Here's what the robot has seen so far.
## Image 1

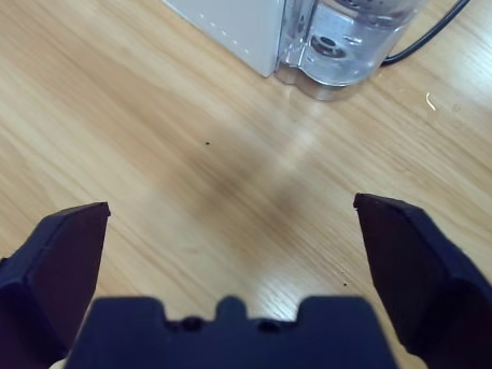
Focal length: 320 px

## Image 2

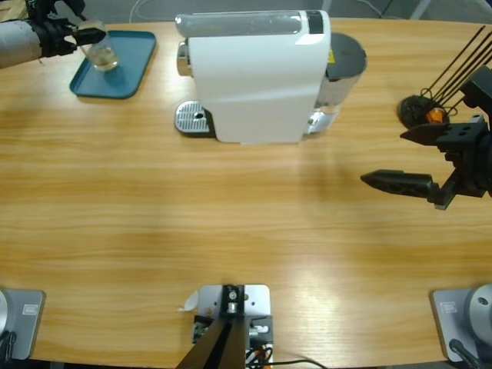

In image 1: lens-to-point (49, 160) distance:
27.3 cm
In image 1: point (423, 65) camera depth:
28.9 cm
